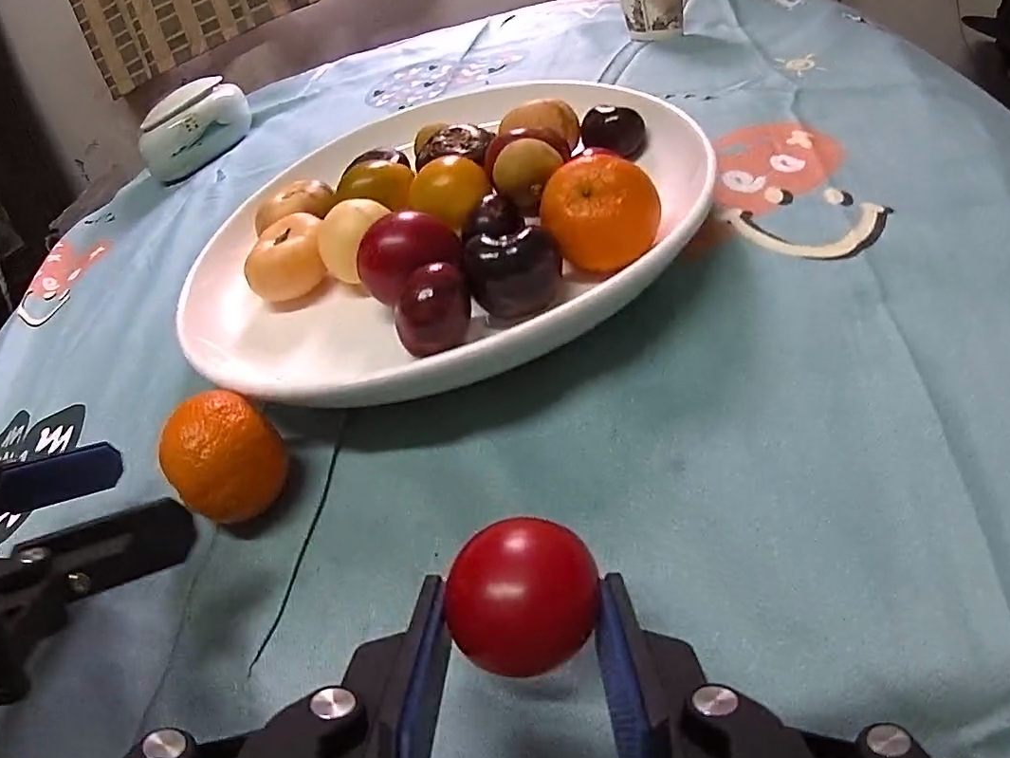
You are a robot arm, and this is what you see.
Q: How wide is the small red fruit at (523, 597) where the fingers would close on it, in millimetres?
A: 30 millimetres
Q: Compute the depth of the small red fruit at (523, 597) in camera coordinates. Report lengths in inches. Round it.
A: 4 inches
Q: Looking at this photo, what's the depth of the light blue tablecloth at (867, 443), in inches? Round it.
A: 6 inches
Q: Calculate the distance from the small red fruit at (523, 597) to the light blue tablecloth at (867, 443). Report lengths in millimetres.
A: 114 millimetres
